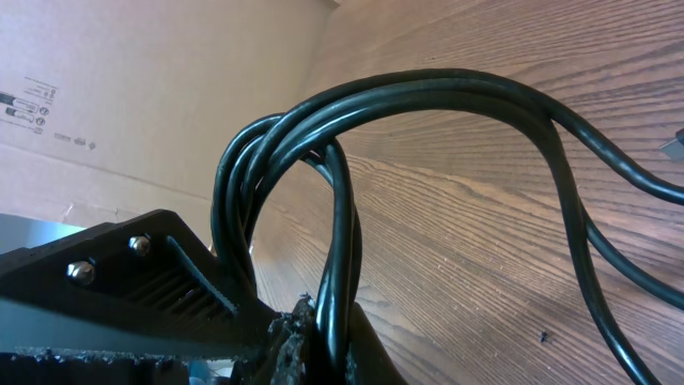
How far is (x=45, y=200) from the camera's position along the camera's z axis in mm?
783

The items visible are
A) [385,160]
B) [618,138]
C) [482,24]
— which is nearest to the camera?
[618,138]

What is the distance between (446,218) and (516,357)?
145mm

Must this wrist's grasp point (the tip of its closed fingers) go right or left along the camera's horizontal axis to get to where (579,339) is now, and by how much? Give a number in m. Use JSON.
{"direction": "right", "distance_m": 0.162}

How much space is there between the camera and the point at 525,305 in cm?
26.9

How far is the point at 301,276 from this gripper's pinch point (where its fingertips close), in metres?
0.569

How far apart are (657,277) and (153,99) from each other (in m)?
0.935

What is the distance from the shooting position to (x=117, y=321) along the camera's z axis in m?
0.094

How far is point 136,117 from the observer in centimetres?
82.4

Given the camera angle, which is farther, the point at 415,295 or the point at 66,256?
the point at 415,295

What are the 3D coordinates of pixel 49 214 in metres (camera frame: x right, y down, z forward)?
(-0.668, 0.054, 0.790)

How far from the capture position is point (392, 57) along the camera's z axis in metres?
0.569

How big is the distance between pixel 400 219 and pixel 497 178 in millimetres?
141

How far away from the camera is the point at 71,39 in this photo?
0.747 metres

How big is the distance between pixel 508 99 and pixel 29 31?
0.981 metres

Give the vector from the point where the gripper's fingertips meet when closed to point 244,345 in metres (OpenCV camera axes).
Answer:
(-0.026, 0.008, 0.002)

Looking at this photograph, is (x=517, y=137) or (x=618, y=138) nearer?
(x=618, y=138)

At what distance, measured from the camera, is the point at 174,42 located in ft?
2.707

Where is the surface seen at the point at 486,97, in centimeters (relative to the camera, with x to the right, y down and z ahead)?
(4.1, -2.6, 9.5)

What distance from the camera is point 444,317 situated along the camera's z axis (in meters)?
0.334

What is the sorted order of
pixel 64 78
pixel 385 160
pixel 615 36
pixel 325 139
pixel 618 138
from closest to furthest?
pixel 325 139, pixel 618 138, pixel 615 36, pixel 385 160, pixel 64 78

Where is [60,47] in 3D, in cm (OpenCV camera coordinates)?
(-60.4, -31.0, 74.2)

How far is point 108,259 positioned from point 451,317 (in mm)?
296

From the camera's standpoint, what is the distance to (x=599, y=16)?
28.1 centimetres

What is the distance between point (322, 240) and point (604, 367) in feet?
1.446

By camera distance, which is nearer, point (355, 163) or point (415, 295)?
point (415, 295)

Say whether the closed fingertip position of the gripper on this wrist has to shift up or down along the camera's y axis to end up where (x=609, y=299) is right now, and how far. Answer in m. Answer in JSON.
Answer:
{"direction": "down", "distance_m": 0.036}
